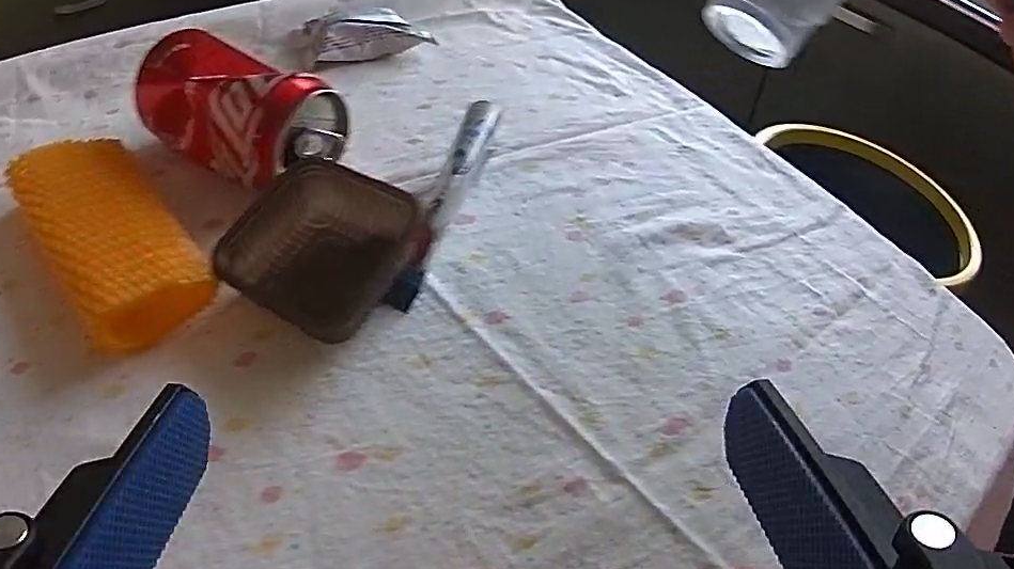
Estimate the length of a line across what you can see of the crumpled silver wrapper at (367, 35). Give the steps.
Real span ≈ 8.5 cm
Edges: (300, 44), (417, 29)
Span in the image = sqrt((417 - 300)^2 + (44 - 29)^2) = 118 px
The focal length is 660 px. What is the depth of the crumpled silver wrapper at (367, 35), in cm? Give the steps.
Depth = focal length * real span / span in the image = 660 * 8.5 / 118 = 47.5 cm
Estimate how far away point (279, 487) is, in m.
0.201
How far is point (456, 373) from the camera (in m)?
0.249
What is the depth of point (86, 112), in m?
0.369
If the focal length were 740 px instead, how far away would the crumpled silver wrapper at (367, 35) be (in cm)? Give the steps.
Depth = focal length * real span / span in the image = 740 * 8.5 / 118 = 53.3 cm
